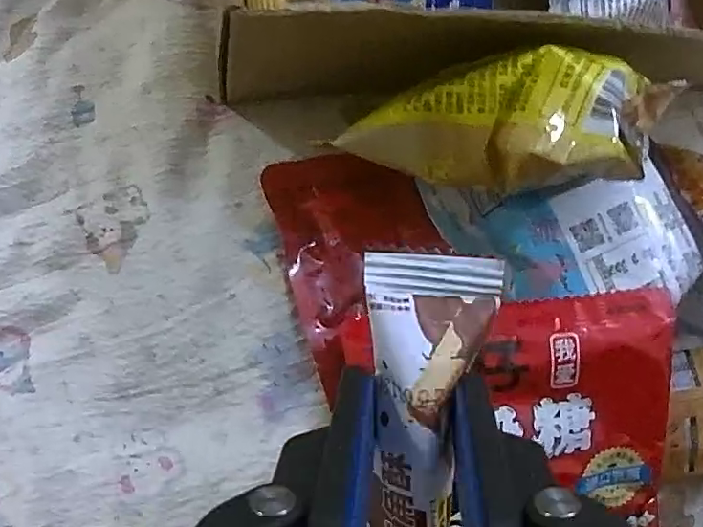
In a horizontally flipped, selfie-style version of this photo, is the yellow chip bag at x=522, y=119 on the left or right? left
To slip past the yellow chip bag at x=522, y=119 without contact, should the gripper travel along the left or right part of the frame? left
